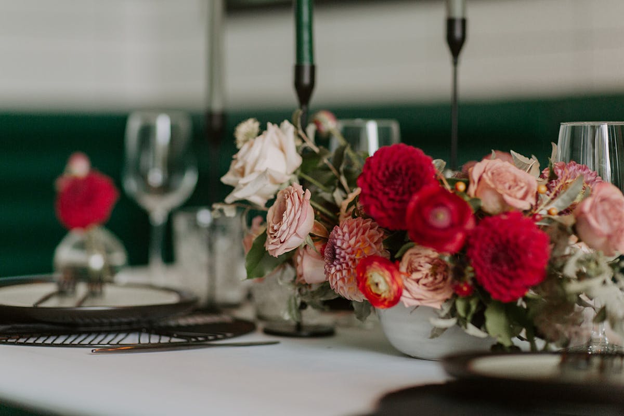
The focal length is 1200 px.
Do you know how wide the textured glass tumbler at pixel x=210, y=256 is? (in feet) Approximately 0.3 feet.
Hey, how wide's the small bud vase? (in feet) About 0.3 feet across.
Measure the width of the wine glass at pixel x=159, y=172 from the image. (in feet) Maybe 0.3 feet.
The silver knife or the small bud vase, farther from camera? The small bud vase is farther.
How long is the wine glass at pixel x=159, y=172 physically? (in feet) 0.8 feet or so.
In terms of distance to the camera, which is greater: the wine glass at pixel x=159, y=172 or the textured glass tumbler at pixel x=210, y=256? I think the wine glass.
